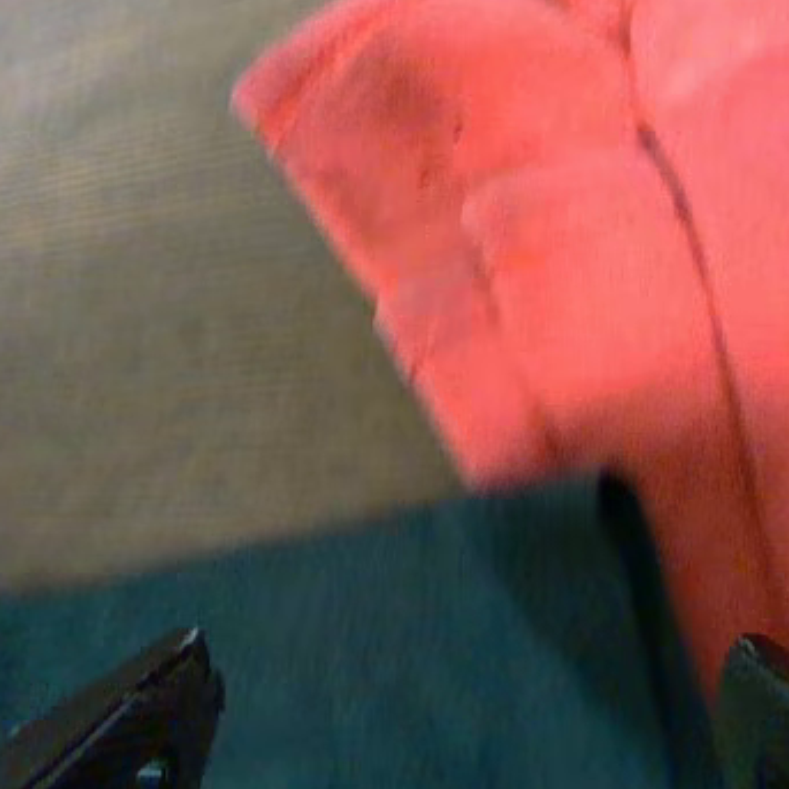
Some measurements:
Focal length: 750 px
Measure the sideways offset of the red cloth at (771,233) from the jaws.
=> right: 4.7 centimeters
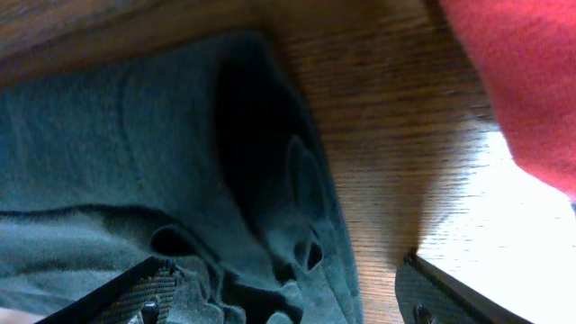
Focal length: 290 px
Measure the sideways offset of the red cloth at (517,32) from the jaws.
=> right: 3.6 centimeters
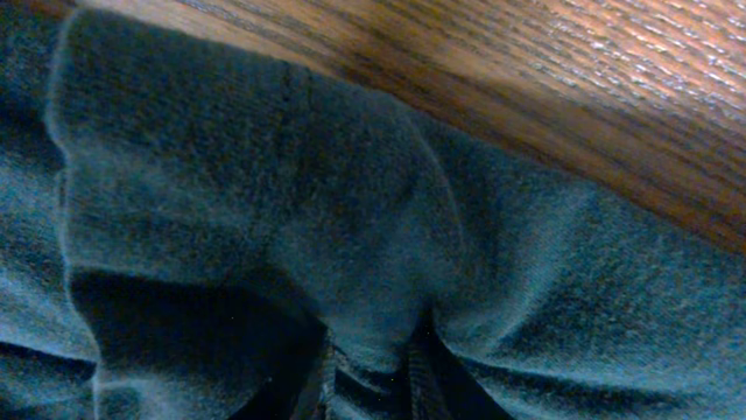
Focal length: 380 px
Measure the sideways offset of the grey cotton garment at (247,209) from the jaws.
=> left: 2.7 centimeters
